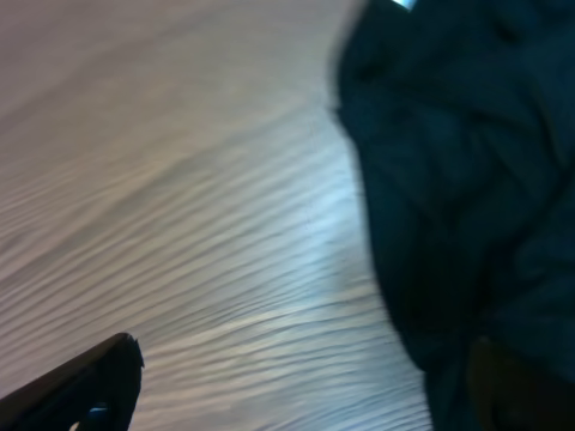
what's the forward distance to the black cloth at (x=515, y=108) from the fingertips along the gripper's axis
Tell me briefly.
Roughly 12.9 centimeters ahead of the tips.
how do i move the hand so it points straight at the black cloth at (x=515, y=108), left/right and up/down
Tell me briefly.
10.7 centimeters to the right and 3.9 centimeters up, roughly.
